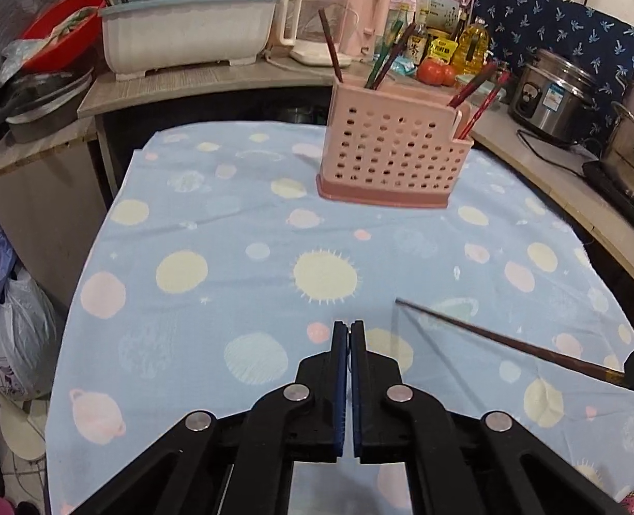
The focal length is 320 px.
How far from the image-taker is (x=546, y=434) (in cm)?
19.5

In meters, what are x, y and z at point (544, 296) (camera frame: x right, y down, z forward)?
(0.277, 0.051, 0.317)

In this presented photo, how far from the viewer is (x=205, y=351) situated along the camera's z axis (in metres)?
0.233

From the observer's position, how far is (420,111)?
1.026ft

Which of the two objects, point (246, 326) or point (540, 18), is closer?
point (246, 326)

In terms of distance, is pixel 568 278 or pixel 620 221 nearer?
pixel 568 278

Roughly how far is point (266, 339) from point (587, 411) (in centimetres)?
32.7

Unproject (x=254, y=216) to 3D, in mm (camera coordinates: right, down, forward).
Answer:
(-71, -45, 352)

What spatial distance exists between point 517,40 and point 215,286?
1.374 meters

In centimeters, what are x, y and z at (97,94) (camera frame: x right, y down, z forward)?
(-45.5, -31.7, 46.7)

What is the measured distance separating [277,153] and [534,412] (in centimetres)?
46.3

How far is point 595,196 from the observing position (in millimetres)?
516

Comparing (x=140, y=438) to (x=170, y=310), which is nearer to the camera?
(x=140, y=438)

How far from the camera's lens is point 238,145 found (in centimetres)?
46.7

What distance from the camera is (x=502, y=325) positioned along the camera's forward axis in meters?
0.282

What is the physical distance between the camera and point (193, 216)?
33.8 cm

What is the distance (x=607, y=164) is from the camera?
20.15 inches

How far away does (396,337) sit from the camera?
0.869 feet

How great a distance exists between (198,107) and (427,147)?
0.477 m

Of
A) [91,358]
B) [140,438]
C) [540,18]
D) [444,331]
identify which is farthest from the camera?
[540,18]

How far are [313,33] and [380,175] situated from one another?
1.942 ft

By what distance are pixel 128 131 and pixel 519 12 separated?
4.542ft

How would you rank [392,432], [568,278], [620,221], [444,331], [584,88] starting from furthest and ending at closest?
[584,88] > [620,221] > [568,278] > [444,331] > [392,432]
